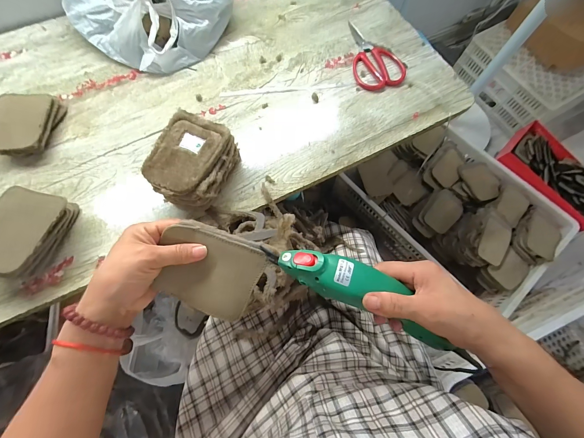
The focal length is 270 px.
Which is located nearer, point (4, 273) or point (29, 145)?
point (4, 273)

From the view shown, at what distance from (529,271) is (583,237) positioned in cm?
52.5

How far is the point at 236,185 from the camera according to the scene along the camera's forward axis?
1.461 feet

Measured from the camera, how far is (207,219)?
1.394ft

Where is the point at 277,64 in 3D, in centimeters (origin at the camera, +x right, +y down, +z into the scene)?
(-2.9, -31.7, 54.6)

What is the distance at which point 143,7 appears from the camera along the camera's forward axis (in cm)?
47.0

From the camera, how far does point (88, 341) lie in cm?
23.8

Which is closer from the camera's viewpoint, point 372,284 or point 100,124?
point 372,284

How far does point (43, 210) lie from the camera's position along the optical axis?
0.363 meters

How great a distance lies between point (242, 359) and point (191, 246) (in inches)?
7.52

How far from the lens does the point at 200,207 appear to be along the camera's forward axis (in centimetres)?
42.8

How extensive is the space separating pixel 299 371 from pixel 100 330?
0.789ft

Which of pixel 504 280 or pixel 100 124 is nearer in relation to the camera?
pixel 100 124

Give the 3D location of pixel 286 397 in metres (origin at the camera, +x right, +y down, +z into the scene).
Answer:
(-0.006, 0.222, 0.333)

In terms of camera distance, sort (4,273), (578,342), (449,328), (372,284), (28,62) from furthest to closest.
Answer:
(578,342) > (28,62) > (4,273) > (372,284) > (449,328)

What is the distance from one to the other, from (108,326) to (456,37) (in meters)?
1.790

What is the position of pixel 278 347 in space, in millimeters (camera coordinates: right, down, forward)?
(-20, 187, 389)

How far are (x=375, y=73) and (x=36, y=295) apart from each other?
0.683 meters

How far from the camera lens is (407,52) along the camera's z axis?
1.829 ft

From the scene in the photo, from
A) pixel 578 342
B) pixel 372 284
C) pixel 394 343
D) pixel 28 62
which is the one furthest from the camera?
pixel 578 342

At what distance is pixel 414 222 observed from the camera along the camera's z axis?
2.815 feet

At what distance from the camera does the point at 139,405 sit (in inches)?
24.21

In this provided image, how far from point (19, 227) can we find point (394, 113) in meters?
0.613
